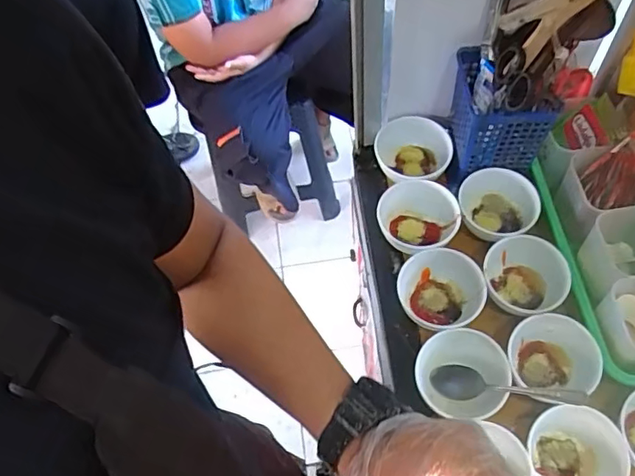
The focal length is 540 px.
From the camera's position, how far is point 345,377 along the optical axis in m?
0.43

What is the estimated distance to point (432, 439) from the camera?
342mm

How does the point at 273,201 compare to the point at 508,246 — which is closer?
the point at 508,246

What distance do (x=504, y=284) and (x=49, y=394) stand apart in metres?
0.49

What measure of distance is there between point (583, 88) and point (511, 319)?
11.37 inches

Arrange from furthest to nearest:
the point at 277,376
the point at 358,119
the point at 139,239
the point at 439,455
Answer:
the point at 358,119 > the point at 277,376 > the point at 439,455 > the point at 139,239

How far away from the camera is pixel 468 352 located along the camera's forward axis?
21.13 inches

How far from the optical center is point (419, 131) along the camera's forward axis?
671 mm

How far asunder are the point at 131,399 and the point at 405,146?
51.0cm

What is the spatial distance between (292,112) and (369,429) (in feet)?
3.53

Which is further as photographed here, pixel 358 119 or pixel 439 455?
pixel 358 119

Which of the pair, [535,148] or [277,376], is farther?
[535,148]

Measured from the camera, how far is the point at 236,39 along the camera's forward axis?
1.20 m

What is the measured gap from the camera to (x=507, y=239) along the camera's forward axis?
587 mm

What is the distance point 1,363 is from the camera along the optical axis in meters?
0.21

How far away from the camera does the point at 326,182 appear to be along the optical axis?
5.155ft

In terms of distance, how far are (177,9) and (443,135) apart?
671 millimetres

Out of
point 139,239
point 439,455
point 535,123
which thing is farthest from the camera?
point 535,123

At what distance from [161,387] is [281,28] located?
42.19 inches

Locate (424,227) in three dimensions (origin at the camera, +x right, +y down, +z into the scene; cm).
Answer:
(13.1, -1.2, 63.7)

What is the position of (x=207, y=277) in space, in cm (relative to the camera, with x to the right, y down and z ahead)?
(-9.0, 3.5, 47.3)

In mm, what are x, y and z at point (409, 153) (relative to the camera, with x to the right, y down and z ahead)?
(120, -105, 681)

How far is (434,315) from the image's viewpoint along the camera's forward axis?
573 mm
